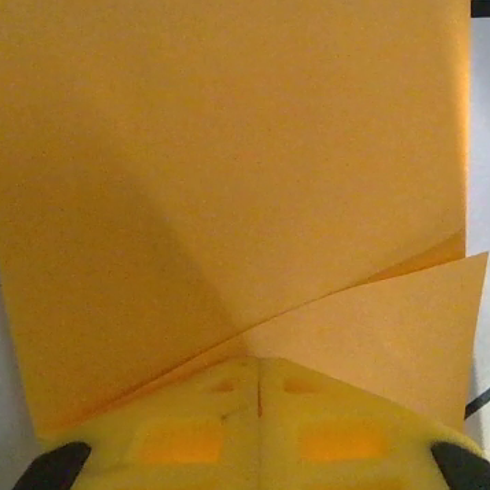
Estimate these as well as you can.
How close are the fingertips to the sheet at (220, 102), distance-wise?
approx 4.9 cm
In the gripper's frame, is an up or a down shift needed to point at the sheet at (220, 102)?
up
